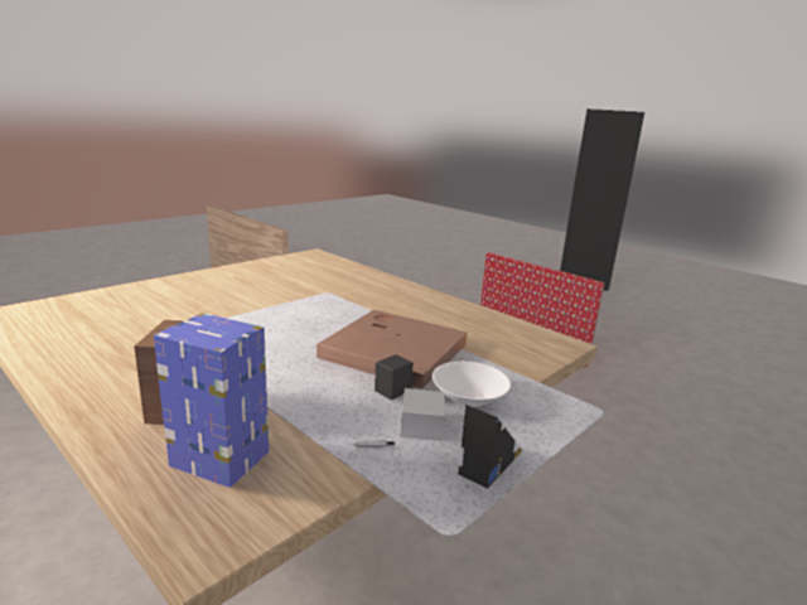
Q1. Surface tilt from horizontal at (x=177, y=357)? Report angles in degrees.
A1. 90 degrees.

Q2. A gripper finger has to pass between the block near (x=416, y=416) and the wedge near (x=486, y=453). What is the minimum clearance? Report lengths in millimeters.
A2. 51 millimeters.

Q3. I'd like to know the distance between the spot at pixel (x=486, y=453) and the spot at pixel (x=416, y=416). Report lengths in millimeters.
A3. 116 millimeters.

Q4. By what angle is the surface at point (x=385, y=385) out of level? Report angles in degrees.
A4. 90 degrees.

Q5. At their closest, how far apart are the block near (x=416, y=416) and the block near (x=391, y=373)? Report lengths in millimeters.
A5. 33 millimeters.

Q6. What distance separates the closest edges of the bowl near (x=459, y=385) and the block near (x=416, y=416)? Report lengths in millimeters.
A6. 10 millimeters.

